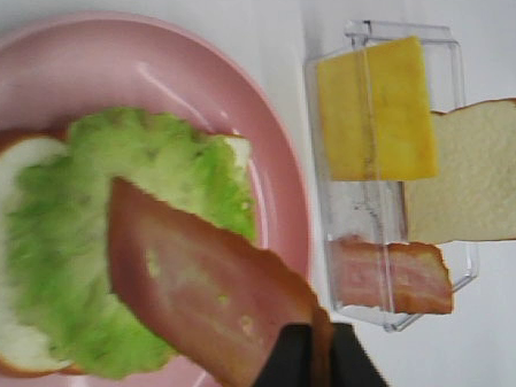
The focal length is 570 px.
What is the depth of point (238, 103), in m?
0.292
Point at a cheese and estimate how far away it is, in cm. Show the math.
Location: (390, 147)
Edges: (365, 48), (385, 180)
Size in pixels = sqrt((385 - 365)^2 + (180 - 48)^2) = 134 px
Real size: about 7.8 cm
Depth = focal length * real size / size in pixels = 570 * 7.8 / 134 = 33.2 cm
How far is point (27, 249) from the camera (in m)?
0.208
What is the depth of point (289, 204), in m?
0.318
